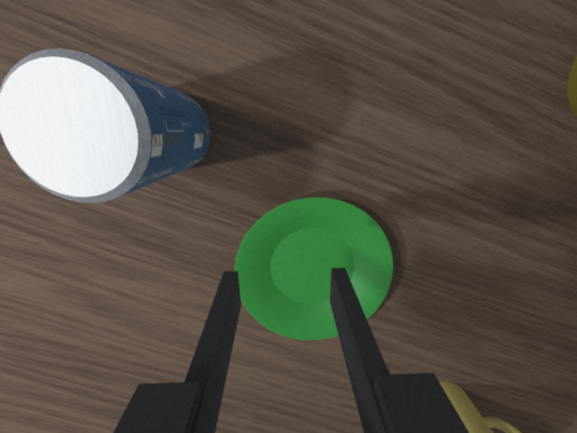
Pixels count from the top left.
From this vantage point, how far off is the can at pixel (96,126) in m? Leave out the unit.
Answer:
0.121
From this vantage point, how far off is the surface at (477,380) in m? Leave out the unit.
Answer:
0.330
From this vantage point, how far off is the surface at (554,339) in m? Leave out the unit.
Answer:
0.316
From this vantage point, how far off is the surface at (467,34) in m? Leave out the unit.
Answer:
0.224
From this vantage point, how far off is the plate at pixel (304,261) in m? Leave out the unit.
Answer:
0.273
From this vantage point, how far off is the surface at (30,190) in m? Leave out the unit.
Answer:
0.249
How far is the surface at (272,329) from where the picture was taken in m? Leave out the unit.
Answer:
0.277
